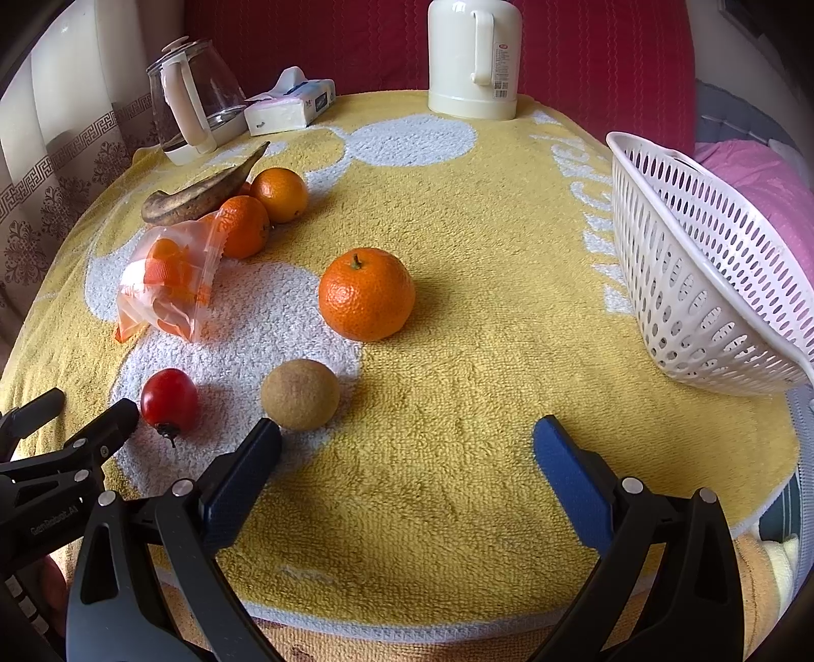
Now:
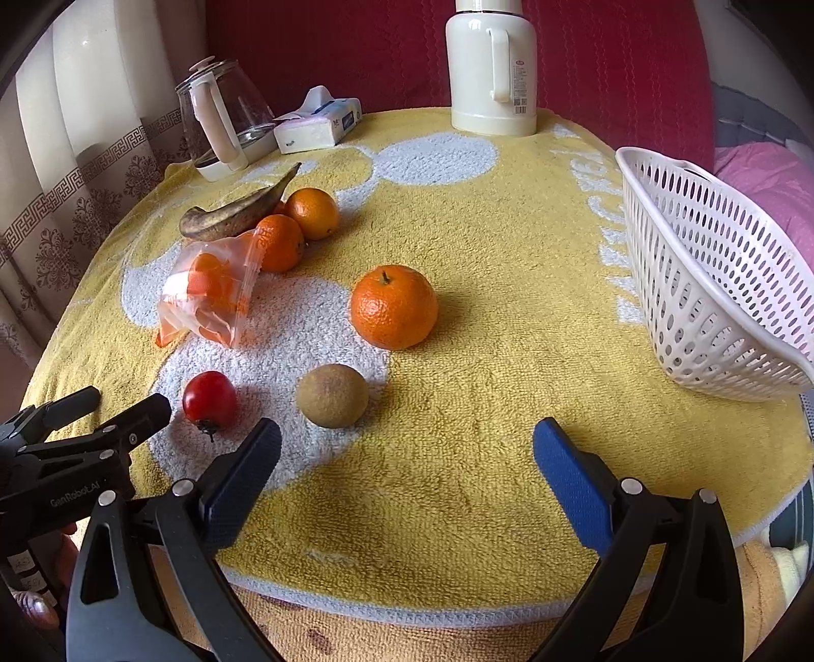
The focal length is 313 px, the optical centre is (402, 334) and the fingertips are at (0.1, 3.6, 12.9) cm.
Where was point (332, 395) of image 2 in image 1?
[299, 395]
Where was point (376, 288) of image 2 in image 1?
[347, 273]
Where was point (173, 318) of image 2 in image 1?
[131, 311]
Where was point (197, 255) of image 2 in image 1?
[155, 241]
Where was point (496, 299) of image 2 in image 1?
[476, 285]
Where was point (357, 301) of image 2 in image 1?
[326, 288]
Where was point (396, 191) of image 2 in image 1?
[369, 171]
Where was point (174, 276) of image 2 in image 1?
[131, 265]
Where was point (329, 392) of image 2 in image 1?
[296, 391]
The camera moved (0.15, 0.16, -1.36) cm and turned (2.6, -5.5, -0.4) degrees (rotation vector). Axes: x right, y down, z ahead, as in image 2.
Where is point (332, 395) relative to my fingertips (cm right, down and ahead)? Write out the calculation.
Same point in image 1: (299, 395)
Lens distortion: too large to triangulate
Estimated depth: about 11.4 cm
Right of the camera = (x - centre x) * depth / focal length = (332 - 402) * 11.4 / 313 = -2.5 cm
Down from the camera = (y - centre y) * depth / focal length = (395 - 334) * 11.4 / 313 = 2.2 cm
Offset = (right, down, depth) - fingertips = (-2.5, 2.2, 11.4) - (0.1, 3.6, 12.9) = (-2.6, -1.4, -1.5) cm
Between the fingers? maybe
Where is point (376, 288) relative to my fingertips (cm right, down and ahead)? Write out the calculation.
Same point in image 1: (347, 273)
Lens distortion: small
Without the rotation = (347, 273) rotated by (-2.6, 5.5, 0.4) degrees = (378, 288)
Parallax in x = 378 - 376 = 2 px, too small to triangulate
Estimated depth: about 13.3 cm
Right of the camera = (x - centre x) * depth / focal length = (376 - 402) * 13.3 / 313 = -1.1 cm
Down from the camera = (y - centre y) * depth / focal length = (288 - 334) * 13.3 / 313 = -2.0 cm
Offset = (right, down, depth) - fingertips = (-1.1, -2.0, 13.3) - (0.1, 3.6, 12.9) = (-1.2, -5.6, 0.4) cm
Between the fingers? no
